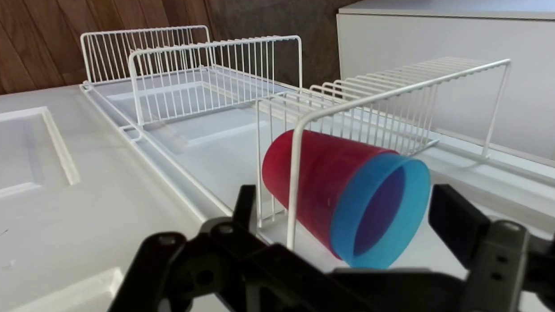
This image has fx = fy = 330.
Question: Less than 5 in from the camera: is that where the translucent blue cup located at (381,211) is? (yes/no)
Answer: No

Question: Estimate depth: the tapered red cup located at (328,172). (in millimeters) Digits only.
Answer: 192

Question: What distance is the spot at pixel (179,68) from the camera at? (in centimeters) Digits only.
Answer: 91.8

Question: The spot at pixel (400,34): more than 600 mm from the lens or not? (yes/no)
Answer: Yes

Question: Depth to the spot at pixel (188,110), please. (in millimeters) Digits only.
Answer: 606

